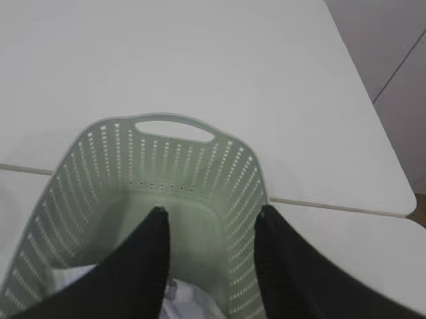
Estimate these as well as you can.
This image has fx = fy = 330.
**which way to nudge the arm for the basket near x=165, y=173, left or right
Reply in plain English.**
Compared with the jaws, the basket near x=165, y=173 is off to the left.

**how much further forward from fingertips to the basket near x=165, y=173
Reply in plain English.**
In the gripper's forward direction, the gap from the tips to the basket near x=165, y=173 measures 17.8 cm.

